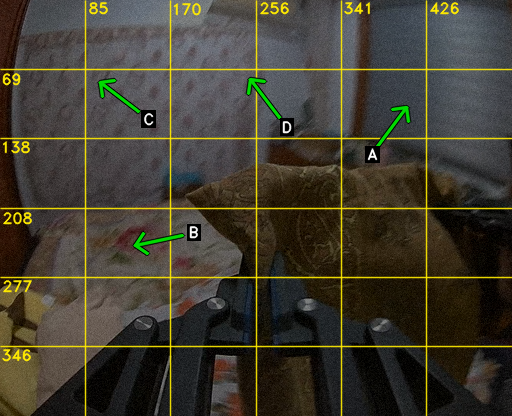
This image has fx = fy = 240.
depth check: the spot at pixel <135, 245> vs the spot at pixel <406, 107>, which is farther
The spot at pixel <406, 107> is further.
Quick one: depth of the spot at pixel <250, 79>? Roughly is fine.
The camera is 7 feet from the spot at pixel <250, 79>.
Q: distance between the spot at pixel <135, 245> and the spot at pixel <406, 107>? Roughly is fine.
It comes to 7 feet.
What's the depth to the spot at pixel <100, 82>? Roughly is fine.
It's about 5 feet away.
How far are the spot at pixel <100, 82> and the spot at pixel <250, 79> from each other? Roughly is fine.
Around 4 feet.
